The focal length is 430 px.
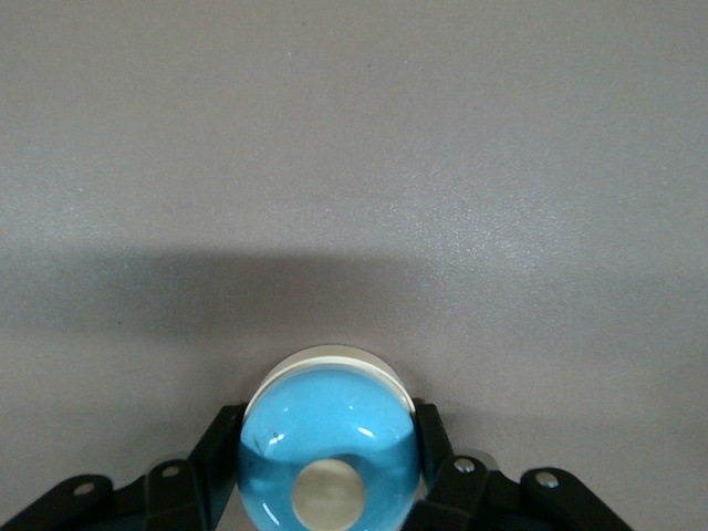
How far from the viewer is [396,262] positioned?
0.15m

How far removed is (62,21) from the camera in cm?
15.1

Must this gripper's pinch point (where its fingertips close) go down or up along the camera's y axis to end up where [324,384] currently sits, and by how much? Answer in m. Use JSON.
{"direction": "up", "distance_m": 0.025}

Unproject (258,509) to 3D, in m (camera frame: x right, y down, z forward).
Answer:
(-0.028, 0.070, 0.123)

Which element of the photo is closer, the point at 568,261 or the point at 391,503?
the point at 391,503

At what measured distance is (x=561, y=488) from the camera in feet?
0.33

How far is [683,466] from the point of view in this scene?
6.17 inches

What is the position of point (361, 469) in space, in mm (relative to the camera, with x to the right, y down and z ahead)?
(1, 56, 119)

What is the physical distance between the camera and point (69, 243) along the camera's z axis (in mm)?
152

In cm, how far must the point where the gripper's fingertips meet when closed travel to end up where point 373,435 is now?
4.6

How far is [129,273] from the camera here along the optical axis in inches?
6.02

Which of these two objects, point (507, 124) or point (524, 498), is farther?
point (507, 124)

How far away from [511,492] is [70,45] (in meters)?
0.20

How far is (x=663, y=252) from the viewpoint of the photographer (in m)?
0.16

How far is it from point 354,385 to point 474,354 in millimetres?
51

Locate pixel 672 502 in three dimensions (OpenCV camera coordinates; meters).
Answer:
(0.116, 0.087, 0.157)

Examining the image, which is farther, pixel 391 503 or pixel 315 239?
pixel 315 239

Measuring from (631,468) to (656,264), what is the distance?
0.08 m

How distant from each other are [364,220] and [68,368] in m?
0.12

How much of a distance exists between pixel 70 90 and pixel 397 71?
0.386 feet

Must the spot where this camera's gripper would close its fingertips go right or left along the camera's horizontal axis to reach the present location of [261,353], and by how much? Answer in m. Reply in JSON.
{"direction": "left", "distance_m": 0.023}

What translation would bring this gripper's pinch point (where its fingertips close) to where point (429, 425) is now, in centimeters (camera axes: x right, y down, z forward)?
(3.4, -0.9, -2.7)

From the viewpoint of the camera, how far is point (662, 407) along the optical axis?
0.513ft

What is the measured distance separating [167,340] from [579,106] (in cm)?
17.1

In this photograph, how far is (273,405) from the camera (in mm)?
127
